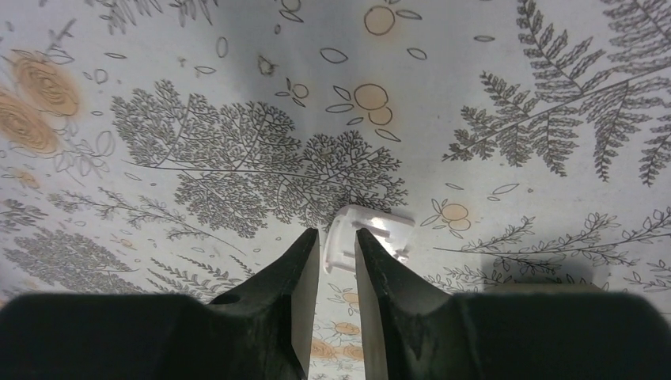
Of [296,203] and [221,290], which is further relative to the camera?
[221,290]

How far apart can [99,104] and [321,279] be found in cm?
13.9

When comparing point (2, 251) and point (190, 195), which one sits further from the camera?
point (2, 251)

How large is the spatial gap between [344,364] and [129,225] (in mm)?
198

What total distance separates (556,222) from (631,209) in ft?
0.075

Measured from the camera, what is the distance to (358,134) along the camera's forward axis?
125 mm

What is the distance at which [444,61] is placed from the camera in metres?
0.101

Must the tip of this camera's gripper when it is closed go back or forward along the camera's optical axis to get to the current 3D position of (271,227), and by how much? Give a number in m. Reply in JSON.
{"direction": "forward", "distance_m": 0.028}

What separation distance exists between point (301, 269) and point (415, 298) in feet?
0.114

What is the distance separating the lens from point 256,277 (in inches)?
3.62

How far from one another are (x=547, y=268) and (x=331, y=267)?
102mm

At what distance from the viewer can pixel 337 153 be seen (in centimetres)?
13.4

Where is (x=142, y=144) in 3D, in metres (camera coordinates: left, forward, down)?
(0.091, 0.157, -0.023)

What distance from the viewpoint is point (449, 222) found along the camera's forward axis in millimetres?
145

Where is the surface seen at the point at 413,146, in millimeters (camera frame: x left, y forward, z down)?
(-27, 123, -17)

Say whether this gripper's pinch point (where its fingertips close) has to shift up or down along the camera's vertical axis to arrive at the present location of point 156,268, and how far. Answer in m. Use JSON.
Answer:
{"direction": "down", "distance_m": 0.036}

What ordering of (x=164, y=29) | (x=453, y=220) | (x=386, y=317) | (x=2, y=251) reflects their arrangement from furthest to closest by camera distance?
(x=2, y=251)
(x=453, y=220)
(x=164, y=29)
(x=386, y=317)

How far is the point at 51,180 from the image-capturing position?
0.198 m

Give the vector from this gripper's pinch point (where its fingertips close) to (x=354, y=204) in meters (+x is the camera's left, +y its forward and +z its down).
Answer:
(-0.008, 0.002, -0.014)

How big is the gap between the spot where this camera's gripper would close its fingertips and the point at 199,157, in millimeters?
71

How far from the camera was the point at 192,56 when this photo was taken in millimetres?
119

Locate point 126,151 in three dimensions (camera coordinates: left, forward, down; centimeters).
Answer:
(10.3, 16.4, -2.0)

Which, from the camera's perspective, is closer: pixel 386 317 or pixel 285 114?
pixel 386 317

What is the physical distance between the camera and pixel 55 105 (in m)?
0.153

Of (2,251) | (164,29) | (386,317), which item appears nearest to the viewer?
(386,317)

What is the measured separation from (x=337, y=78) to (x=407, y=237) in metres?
0.078

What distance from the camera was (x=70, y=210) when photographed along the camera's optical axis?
0.713 ft
